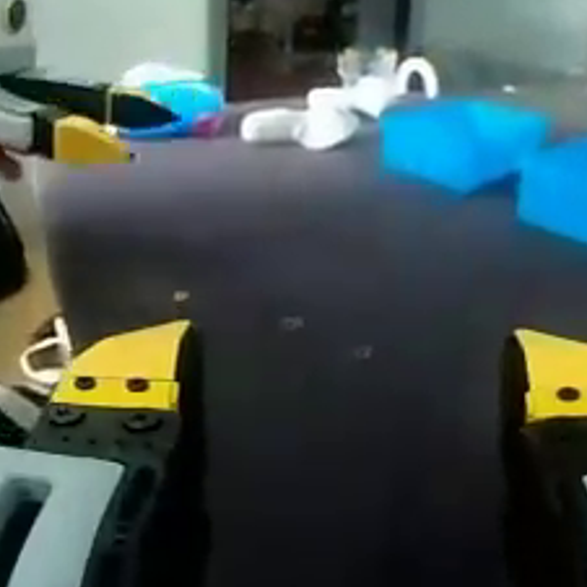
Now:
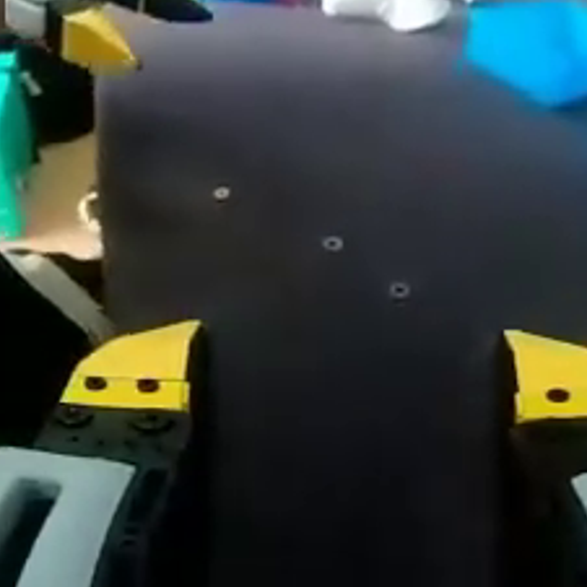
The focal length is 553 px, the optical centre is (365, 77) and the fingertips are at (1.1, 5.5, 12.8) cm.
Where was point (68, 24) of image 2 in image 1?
[59, 128]
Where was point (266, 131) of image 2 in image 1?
[211, 240]
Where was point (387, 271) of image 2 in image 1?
[348, 340]
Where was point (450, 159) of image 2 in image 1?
[384, 245]
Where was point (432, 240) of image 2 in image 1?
[386, 311]
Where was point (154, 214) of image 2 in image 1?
[116, 311]
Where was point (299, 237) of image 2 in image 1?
[261, 318]
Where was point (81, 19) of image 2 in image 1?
[70, 123]
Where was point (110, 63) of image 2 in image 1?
[100, 162]
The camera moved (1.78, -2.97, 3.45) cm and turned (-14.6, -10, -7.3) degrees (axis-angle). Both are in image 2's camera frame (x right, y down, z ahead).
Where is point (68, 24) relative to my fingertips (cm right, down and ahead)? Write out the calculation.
In image 1: (59, 128)
Lens distortion: too large to triangulate
Depth by eye ~ 26.9 cm
Right of the camera ~ -16.2 cm
Down from the camera ~ -2.9 cm
Offset = (right, down, depth) - fingertips = (-16.2, -2.9, 26.9) - (1.1, 5.5, 12.8) = (-17.3, -8.4, 14.1) cm
Is that point where the fingertips would close? no
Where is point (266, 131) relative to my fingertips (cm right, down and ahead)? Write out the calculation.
In image 1: (211, 240)
Lens distortion: too large to triangulate
Depth by eye ~ 38.3 cm
Right of the camera ~ -7.0 cm
Down from the camera ~ 3.8 cm
Offset = (right, down, depth) - fingertips = (-7.0, 3.8, 38.3) - (1.1, 5.5, 12.8) = (-8.1, -1.7, 25.5) cm
Is that point where the fingertips would close? no
